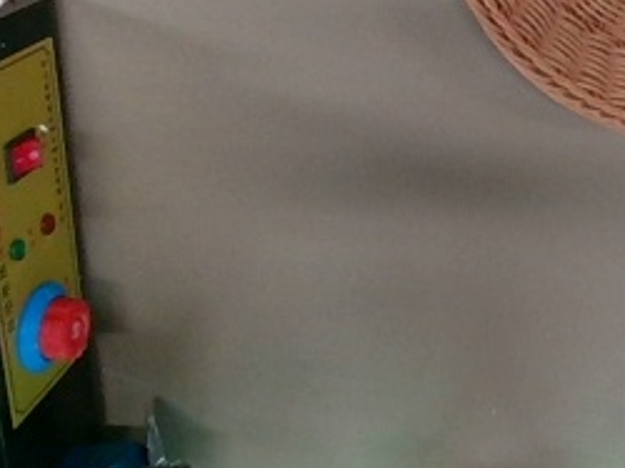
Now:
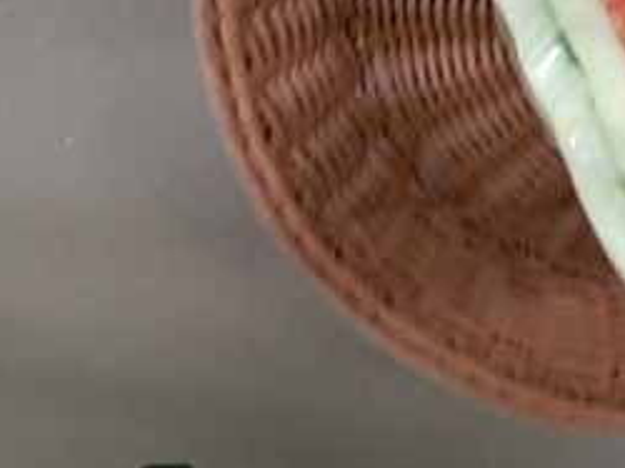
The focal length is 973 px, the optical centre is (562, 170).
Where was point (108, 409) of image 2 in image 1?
[315, 126]
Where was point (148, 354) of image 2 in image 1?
[348, 88]
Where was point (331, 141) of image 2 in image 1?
out of view
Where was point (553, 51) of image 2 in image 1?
out of view
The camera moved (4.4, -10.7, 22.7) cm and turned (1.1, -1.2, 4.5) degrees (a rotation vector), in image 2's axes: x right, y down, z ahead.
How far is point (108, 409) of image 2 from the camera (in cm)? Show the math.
In image 1: (315, 126)
Lens distortion: small
Without the rotation = (315, 126) rotated by (-1.1, 1.2, -4.5) degrees = (335, 163)
Disparity in y = 163 − 409 = -246 px
Pixels from centre = 163 − 170 = -7 px
Depth = (focal length × move down − pixels from centre × move ahead) ÷ disparity = (973 × (-10.7) − (-7) × 22.7) ÷ (-246) = (-10411.1 − (-158.9)) ÷ (-246) = -10252.2 ÷ (-246) = 41.7 cm
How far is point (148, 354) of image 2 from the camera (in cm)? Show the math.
In image 1: (348, 88)
Lens distortion: small
Without the rotation = (348, 88) rotated by (-1.1, 1.2, -4.5) degrees = (365, 123)
Disparity in y = 123 − 354 = -231 px
Pixels from centre = 123 − 170 = -47 px
Depth = (focal length × move down − pixels from centre × move ahead) ÷ disparity = (973 × (-10.7) − (-47) × 22.7) ÷ (-231) = (-10411.1 − (-1066.9)) ÷ (-231) = -9344.2 ÷ (-231) = 40.5 cm
